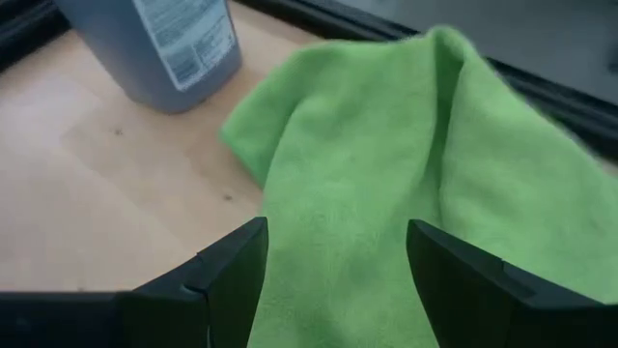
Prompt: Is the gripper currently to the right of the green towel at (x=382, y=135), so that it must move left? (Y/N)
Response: N

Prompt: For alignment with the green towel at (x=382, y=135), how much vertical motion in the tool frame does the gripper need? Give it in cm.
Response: Up by 0.8 cm

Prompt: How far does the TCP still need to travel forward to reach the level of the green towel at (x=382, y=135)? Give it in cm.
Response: 10.4 cm

